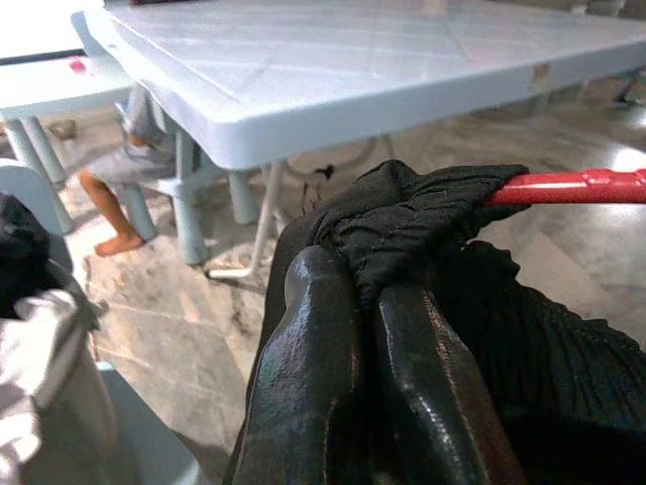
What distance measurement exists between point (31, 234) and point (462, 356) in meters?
0.42

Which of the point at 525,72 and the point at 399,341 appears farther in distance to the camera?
the point at 525,72

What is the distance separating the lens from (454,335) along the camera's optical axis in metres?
0.07

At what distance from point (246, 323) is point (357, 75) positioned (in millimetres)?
796

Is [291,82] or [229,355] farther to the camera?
[229,355]

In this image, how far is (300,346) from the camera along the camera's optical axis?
61mm

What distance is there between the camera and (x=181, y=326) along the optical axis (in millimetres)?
1061

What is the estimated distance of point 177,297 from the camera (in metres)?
1.14

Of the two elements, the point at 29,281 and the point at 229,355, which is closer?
the point at 29,281

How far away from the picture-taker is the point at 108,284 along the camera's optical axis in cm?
118.1

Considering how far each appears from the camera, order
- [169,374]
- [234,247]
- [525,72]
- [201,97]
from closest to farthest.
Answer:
[201,97]
[525,72]
[169,374]
[234,247]

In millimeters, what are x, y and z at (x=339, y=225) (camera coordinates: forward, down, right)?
(98, -4, 3)

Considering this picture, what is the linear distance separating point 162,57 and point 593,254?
1.32m

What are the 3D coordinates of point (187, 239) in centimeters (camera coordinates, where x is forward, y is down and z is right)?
(120.7, -0.4, -40.9)

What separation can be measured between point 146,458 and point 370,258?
570 mm

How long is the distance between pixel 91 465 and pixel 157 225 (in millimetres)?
1082

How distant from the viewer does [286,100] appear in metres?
0.35

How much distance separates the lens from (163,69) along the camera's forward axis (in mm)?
440

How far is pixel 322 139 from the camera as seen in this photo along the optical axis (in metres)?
0.36

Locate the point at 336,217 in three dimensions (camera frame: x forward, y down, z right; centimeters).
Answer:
(10.4, -0.6, 0.3)

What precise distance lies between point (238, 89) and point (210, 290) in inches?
34.13

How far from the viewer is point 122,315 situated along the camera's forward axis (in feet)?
3.58

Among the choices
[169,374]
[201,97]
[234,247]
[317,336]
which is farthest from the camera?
[234,247]
